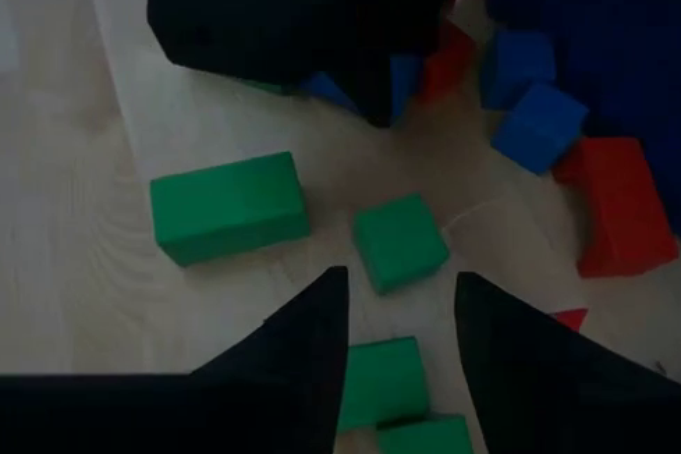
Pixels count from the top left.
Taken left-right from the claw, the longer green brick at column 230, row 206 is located 0.06 metres to the left.
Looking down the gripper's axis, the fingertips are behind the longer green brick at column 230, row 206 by 0.08 metres.
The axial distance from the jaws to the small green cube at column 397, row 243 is 0.08 metres.
